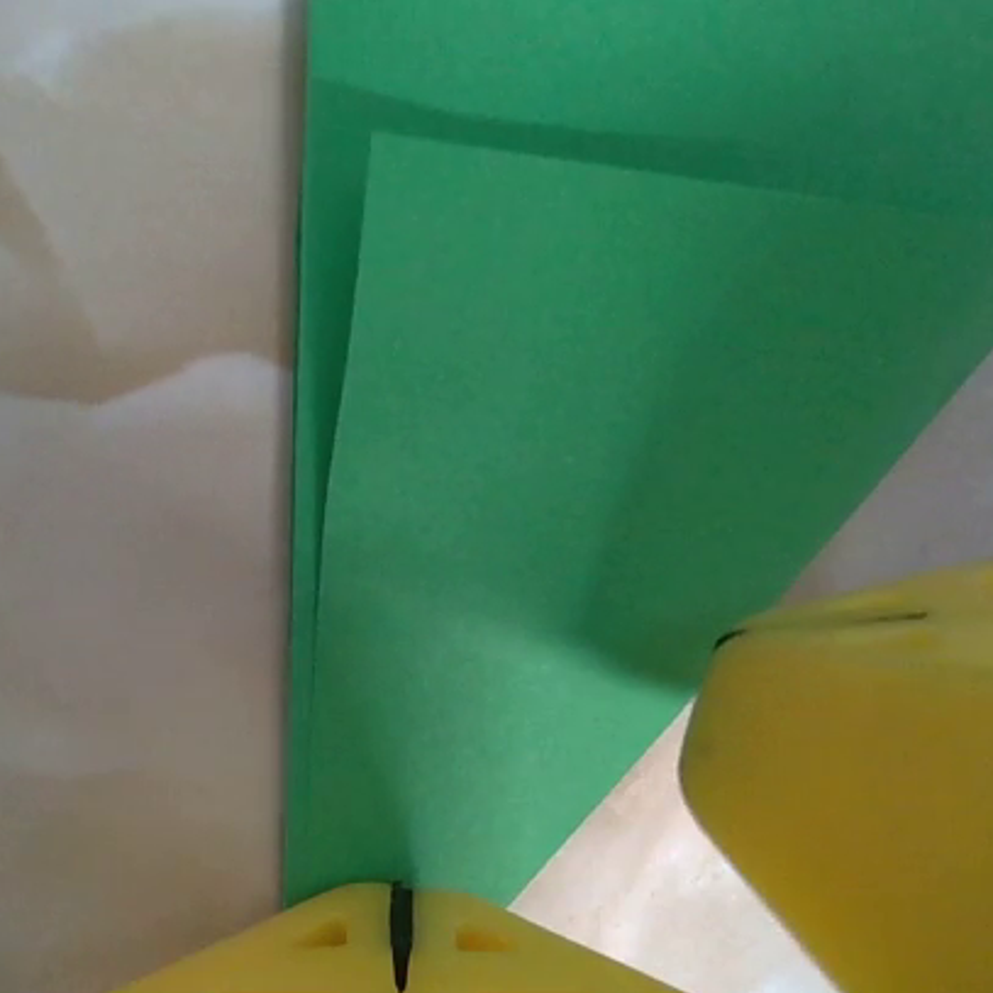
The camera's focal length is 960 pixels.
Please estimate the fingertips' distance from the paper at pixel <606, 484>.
1.9 in

